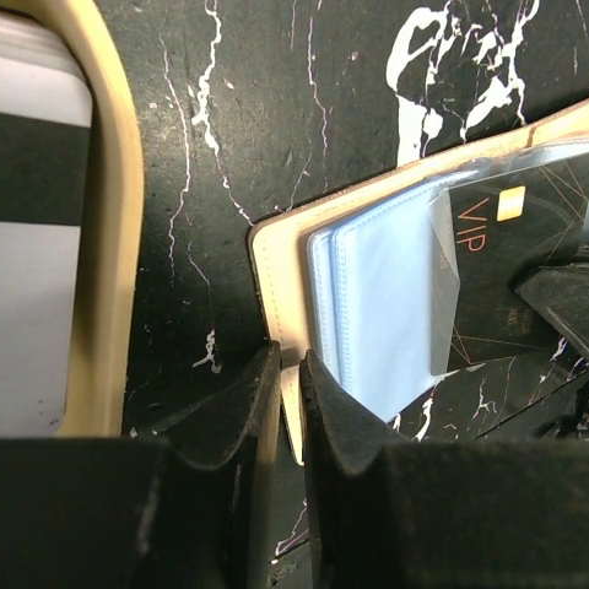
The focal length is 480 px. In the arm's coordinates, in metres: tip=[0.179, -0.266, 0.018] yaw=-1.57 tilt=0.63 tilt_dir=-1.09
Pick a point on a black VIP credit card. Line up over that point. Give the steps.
Black VIP credit card: at (517, 220)
Spot straight below the gripper: (284, 355)
Error right in the image ≈ 0.079 m
Error up in the image ≈ 0.032 m
Image right, in the arm's axes = (cos(yaw), sin(yaw)) = (cos(-1.57), sin(-1.57)) = (0.001, -1.000)
Image up, in the arm's axes = (-sin(yaw), cos(yaw)) = (1.000, 0.001)
Move = error right * image right + error up * image up = 0.079 * (0.001, -1.000) + 0.032 * (1.000, 0.001) = (0.032, -0.079) m
New position = tip + move = (0.179, -0.266) + (0.032, -0.079) = (0.211, -0.345) m
Length of the move = sqrt(0.032^2 + (-0.079)^2) = 0.085 m
Already lined up (within 0.02 m)? 0.085 >= 0.02, so no
